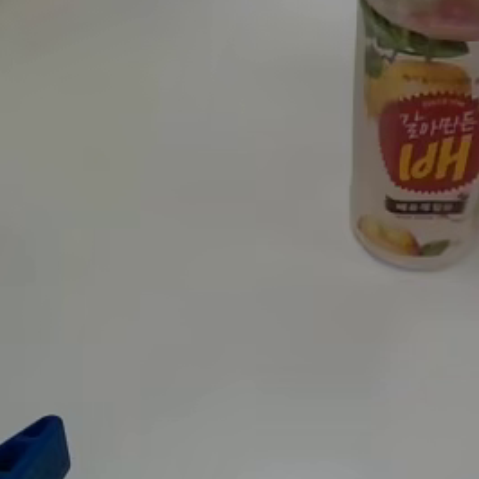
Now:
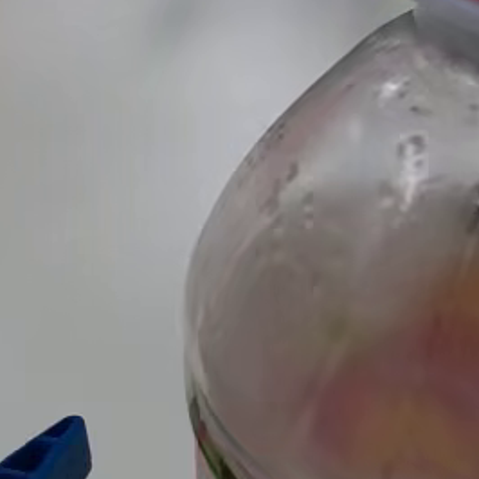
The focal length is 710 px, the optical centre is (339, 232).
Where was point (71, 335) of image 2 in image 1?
[252, 54]
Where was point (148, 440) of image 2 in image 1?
[305, 106]
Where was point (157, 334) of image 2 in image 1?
[303, 53]
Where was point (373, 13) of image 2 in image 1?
out of view
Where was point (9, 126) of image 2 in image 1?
out of view
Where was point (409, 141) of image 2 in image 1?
out of view
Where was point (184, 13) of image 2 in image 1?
out of view
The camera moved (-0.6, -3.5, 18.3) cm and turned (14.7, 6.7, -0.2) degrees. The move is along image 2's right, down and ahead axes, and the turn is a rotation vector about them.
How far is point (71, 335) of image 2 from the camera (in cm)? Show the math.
In image 1: (252, 54)
Lens distortion: small
Without the rotation = (252, 54) rotated by (-14.7, -6.7, 0.2) degrees = (170, 238)
Parallax in x = 170 - 71 = 99 px
Pixels from centre = 170 - 339 = -169 px
Depth = (focal length · move right - pixels from centre · move ahead) / parallax = (710 · (-0.6) - (-169) · 18.3) / 99 = (-426 - (-3092.7)) / 99 = 2666.7 / 99 = 26.9 cm
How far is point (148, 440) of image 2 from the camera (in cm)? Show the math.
In image 1: (305, 106)
Lens distortion: small
Without the rotation = (305, 106) rotated by (-14.7, -6.7, 0.2) degrees = (222, 289)
Parallax in y = 289 - 440 = -151 px
Pixels from centre = 289 - 232 = 57 px
Depth = (focal length · move down - pixels from centre · move ahead) / parallax = (710 · (-3.5) - 57 · 18.3) / (-151) = (-2485 - 1043.1) / (-151) = -3528.1 / (-151) = 23.4 cm
